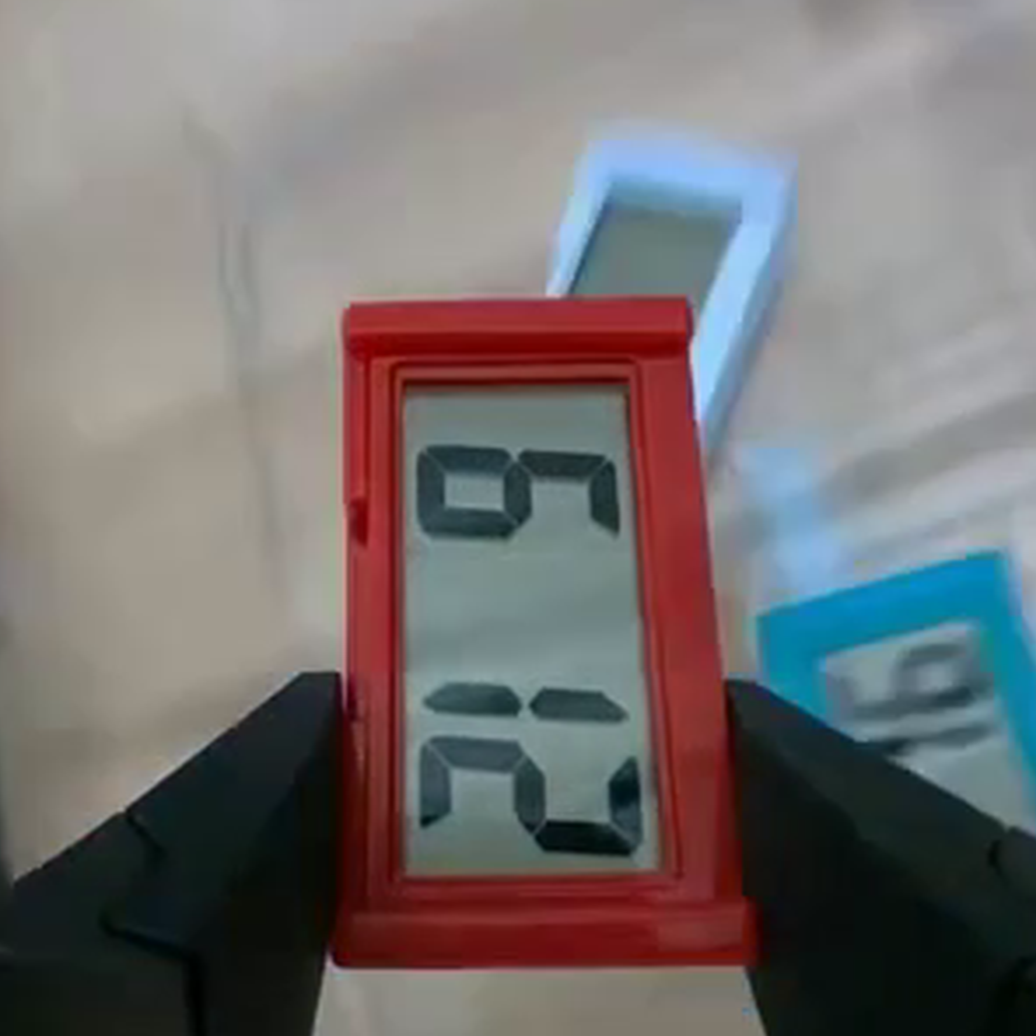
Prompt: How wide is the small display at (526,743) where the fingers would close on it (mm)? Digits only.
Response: 22

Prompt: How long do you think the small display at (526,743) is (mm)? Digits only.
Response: 47

